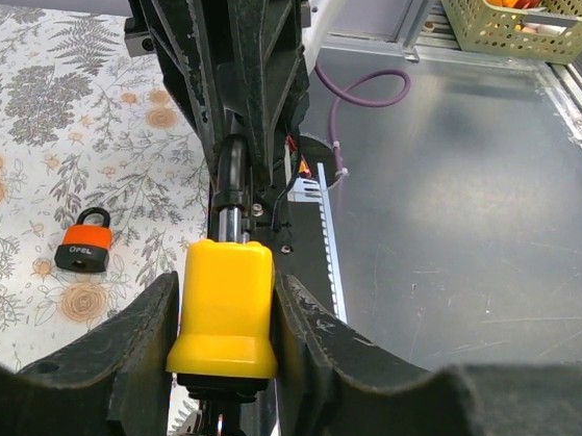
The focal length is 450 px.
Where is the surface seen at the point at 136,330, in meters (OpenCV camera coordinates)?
(-0.032, 0.023, 0.089)

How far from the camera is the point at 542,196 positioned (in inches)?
23.28

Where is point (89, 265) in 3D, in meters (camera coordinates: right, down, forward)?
(-0.185, 0.044, 0.390)

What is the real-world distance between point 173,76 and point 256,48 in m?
0.058

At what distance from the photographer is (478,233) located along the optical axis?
52.9 centimetres

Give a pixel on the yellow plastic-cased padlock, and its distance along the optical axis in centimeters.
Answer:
(223, 312), 11.0 centimeters

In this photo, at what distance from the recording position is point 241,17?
0.436ft

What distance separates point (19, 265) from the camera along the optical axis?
38.8 cm

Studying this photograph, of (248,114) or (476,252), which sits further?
(476,252)

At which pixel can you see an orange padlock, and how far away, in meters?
(82,242), 0.390 meters

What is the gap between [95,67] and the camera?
583 mm

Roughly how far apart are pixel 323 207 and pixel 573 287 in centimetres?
27.6

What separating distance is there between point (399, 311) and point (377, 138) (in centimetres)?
24.8

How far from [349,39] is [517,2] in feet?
1.073

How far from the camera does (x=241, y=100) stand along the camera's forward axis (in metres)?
0.136

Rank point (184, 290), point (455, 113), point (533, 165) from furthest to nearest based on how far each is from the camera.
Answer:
point (455, 113) → point (533, 165) → point (184, 290)

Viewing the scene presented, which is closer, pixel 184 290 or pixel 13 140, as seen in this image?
pixel 184 290

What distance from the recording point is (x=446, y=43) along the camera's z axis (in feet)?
2.583

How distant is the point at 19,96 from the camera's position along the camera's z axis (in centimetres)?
52.2
